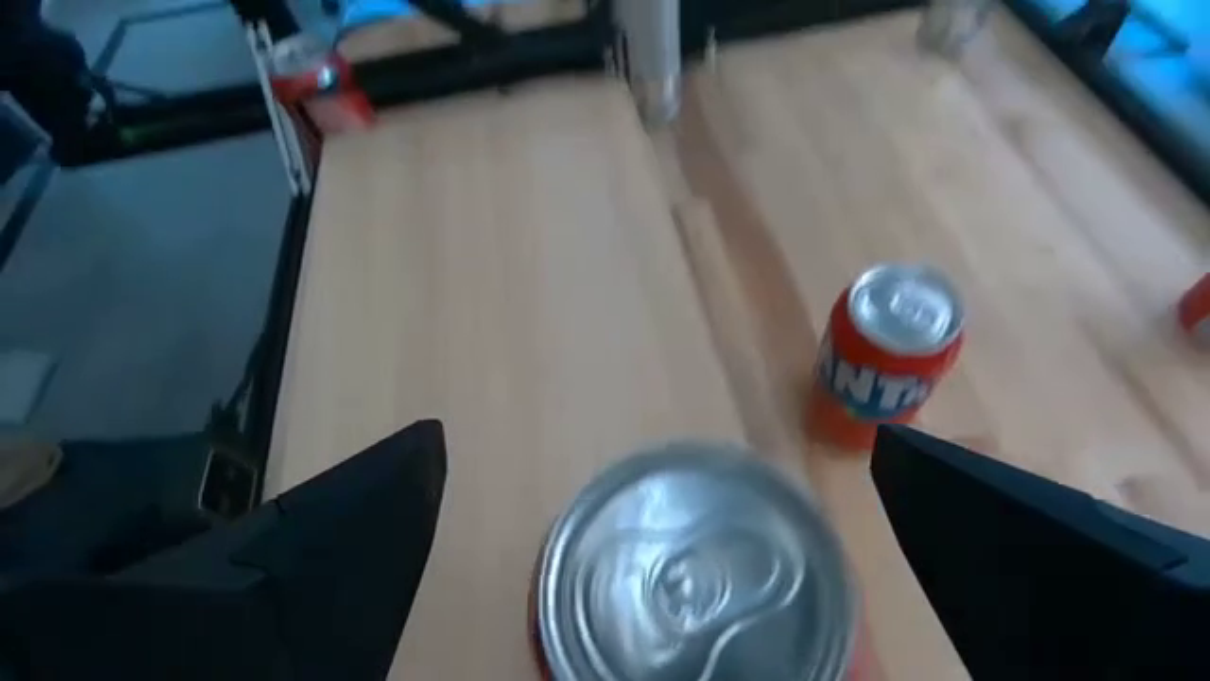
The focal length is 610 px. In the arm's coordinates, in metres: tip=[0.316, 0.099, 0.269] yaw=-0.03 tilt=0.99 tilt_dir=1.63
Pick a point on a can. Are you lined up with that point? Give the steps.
Can: at (691, 564)
Where the gripper would land if lowered vertically: (678, 471)
Gap right in the image ≈ 0.002 m
Gap up in the image ≈ -0.017 m
Image right, in the arm's axes = (cos(yaw), sin(yaw)) = (cos(-0.03), sin(-0.03)) = (1.000, -0.030)
Image up, in the arm's axes = (-sin(yaw), cos(yaw)) = (0.030, 1.000)
Move = gap right × image right + gap up × image up = 0.002 × (1.000, -0.030) + (-0.017) × (0.030, 1.000) = (0.001, -0.017) m
Target = tip + move = (0.316, 0.099) + (0.001, -0.017) = (0.317, 0.082) m
Distance to move = √(0.001² + (-0.017)²) = 0.017 m
Lined up (within 0.02 m)? 0.017 < 0.02, so yes
